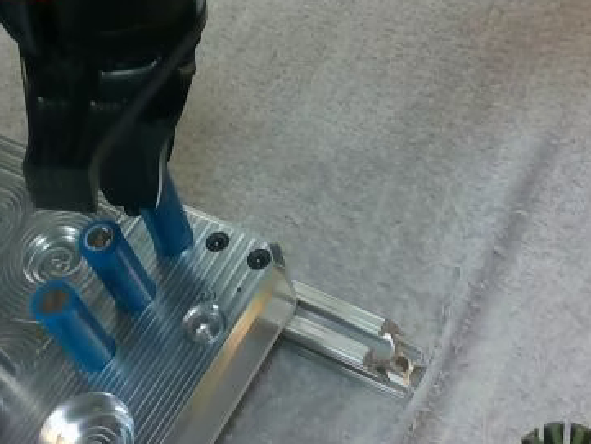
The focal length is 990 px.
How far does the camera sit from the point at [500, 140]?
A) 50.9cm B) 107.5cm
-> A
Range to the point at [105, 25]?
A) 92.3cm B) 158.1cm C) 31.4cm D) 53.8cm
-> C
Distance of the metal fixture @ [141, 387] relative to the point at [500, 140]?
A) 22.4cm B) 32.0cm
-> A
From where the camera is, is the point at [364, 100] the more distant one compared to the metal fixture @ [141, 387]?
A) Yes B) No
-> A
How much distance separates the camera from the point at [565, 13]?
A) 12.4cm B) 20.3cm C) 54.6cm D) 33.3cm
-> C
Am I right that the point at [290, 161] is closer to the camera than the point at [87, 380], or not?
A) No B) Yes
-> A
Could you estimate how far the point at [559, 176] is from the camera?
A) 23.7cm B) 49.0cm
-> B
